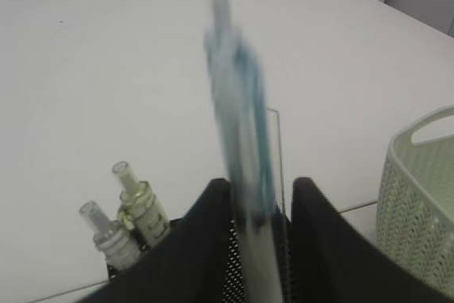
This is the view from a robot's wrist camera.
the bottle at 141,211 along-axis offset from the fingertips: 1.3 centimetres
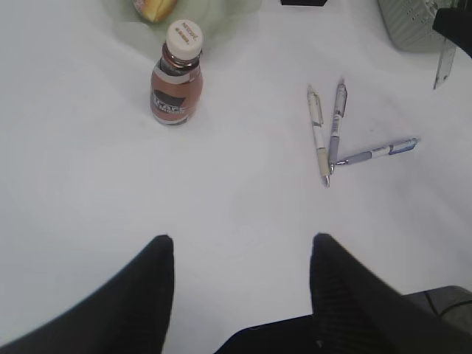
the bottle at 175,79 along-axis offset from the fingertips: 26.7 centimetres
